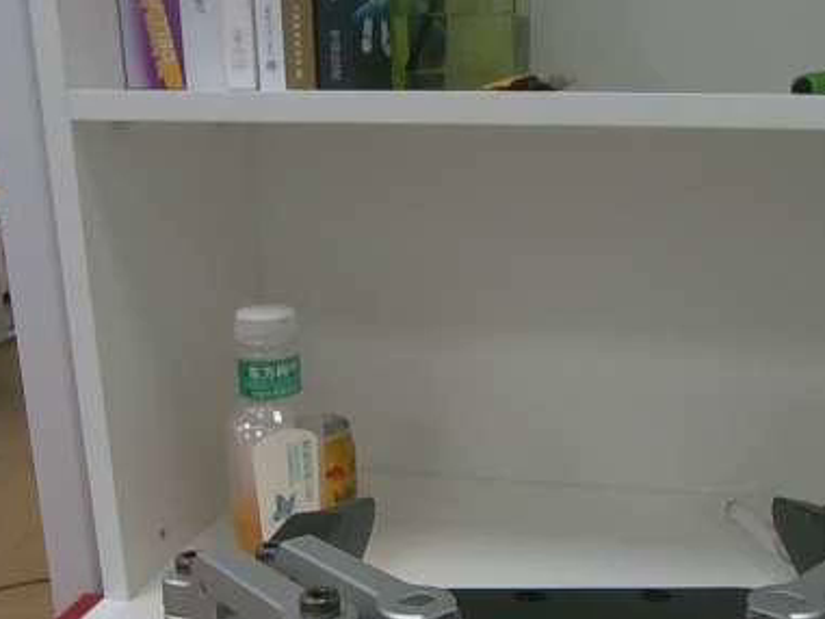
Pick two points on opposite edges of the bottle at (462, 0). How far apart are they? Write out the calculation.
Real span ≈ 9.2 cm
Opposite edges: (393, 0), (527, 0)
Span in the image = 527 - 393 = 134 px
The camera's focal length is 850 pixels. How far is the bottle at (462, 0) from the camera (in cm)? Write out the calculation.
Distance = focal length · real span / span in the image = 850 · 9.2 / 134 = 58.4 cm
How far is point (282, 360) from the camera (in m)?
0.565
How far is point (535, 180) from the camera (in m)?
0.718
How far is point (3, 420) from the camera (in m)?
2.988
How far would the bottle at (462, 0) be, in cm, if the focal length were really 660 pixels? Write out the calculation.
Distance = focal length · real span / span in the image = 660 · 9.2 / 134 = 45.3 cm
